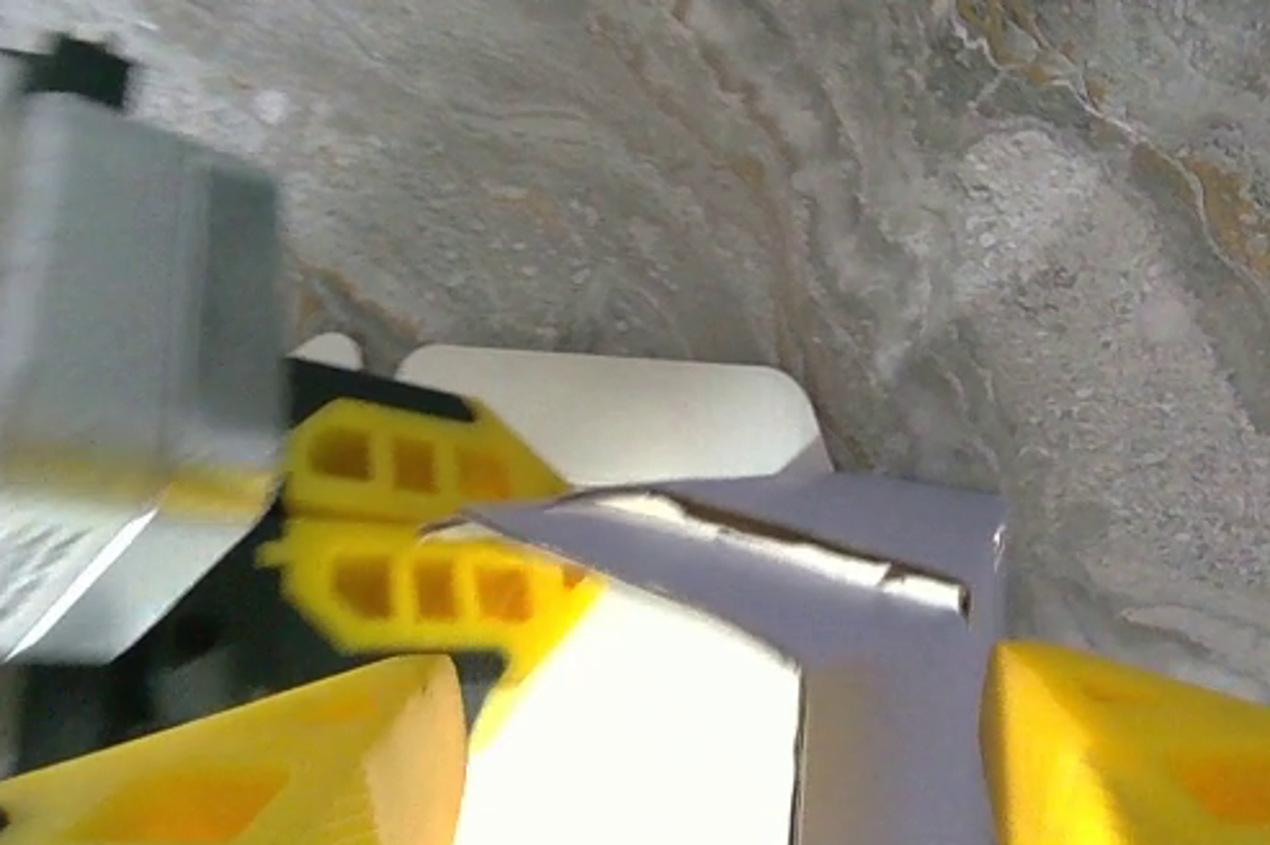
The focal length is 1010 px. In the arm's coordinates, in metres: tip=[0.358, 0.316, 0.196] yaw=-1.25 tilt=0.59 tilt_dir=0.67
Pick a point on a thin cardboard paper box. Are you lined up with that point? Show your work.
Thin cardboard paper box: pixel (866, 575)
Spot straight below the gripper: (867, 522)
Error right in the picture ≈ 0.010 m
Error up in the picture ≈ 0.006 m (measured parallel to the ground, though from here the point appears below the landing spot)
Picture right, in the arm's axes = (cos(yaw), sin(yaw)) = (cos(-1.25), sin(-1.25)) = (0.315, -0.949)
Picture up, in the arm's axes = (-sin(yaw), cos(yaw)) = (0.949, 0.315)
Move = error right · picture right + error up · picture up = 0.010 · (0.315, -0.949) + 0.006 · (0.949, 0.315) = (0.009, -0.008) m
Target = tip + move = (0.358, 0.316) + (0.009, -0.008) = (0.367, 0.308) m
Length of the move = √(0.009² + (-0.008)²) = 0.012 m
Lined up (within 0.02 m)? 0.012 < 0.02, so yes
